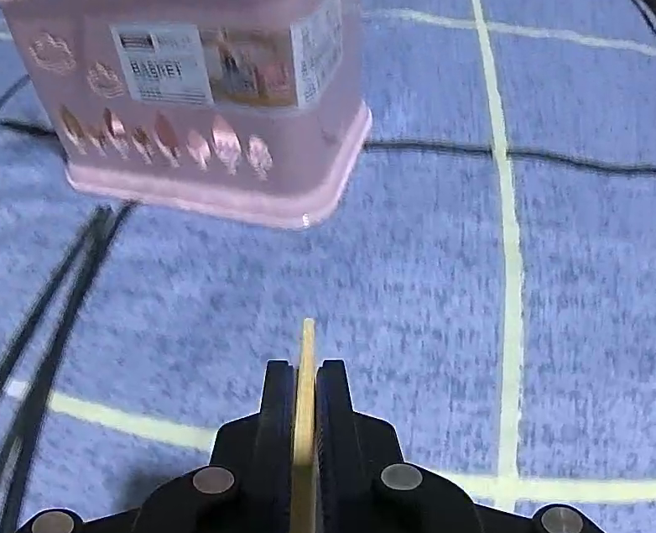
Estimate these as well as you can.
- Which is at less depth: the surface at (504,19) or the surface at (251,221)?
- the surface at (251,221)
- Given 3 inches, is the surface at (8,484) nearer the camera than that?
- nope
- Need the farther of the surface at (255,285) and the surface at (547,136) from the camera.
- the surface at (547,136)
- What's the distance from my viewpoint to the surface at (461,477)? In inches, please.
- 5.7 inches
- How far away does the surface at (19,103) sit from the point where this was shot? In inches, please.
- 11.8 inches
